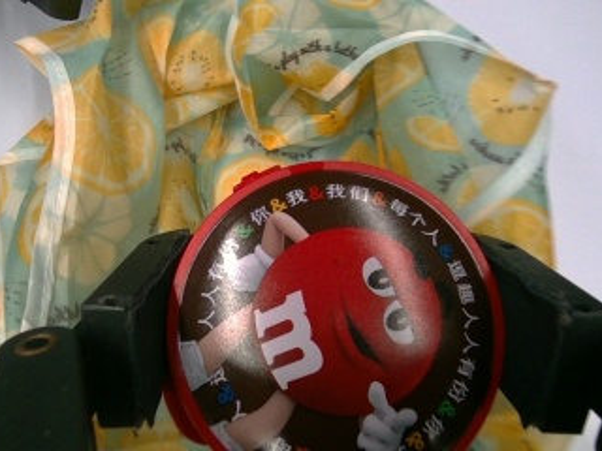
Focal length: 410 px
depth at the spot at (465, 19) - 30.0 centimeters
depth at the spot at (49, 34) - 17.7 centimeters
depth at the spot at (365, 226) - 7.8 centimeters
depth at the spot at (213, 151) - 22.5 centimeters
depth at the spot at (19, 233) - 14.7 centimeters
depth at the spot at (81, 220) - 14.9 centimeters
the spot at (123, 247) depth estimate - 17.3 centimeters
